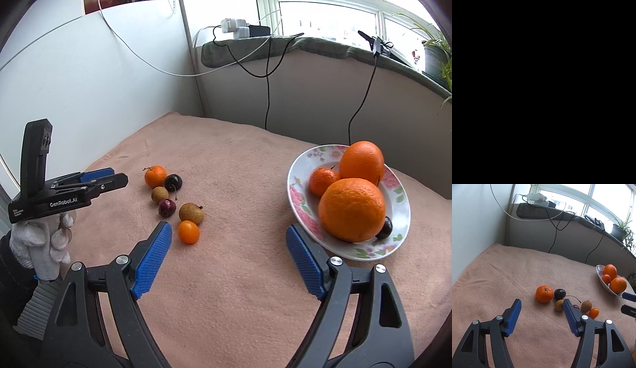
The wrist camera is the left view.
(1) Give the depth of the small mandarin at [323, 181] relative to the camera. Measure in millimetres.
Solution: 179
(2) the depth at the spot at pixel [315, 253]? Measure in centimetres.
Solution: 7.5
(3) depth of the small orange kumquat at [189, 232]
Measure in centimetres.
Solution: 17.9
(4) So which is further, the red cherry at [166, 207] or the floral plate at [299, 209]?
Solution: red cherry
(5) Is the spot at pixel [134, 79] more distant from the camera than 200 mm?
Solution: yep
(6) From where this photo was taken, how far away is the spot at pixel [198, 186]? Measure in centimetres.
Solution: 25.5
